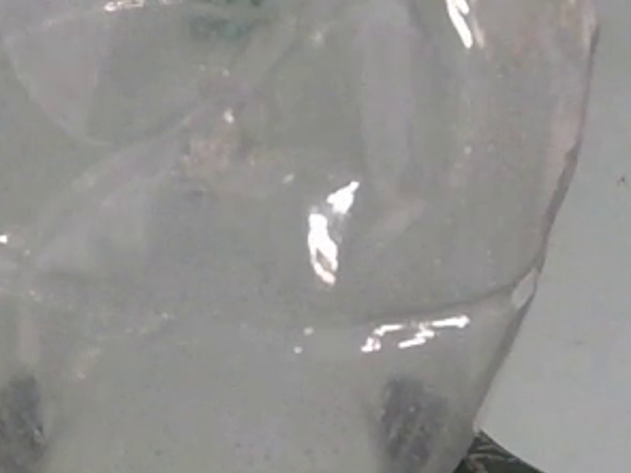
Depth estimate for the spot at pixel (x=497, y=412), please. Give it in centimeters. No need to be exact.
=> 35 cm.
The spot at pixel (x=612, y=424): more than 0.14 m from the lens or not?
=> Yes.
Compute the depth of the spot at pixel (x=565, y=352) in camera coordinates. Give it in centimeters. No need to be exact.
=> 35 cm.
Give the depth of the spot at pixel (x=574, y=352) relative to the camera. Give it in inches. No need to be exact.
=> 14 in.
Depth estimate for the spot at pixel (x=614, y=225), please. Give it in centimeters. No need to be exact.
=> 36 cm.
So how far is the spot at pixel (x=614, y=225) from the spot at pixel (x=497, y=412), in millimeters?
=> 85 mm.
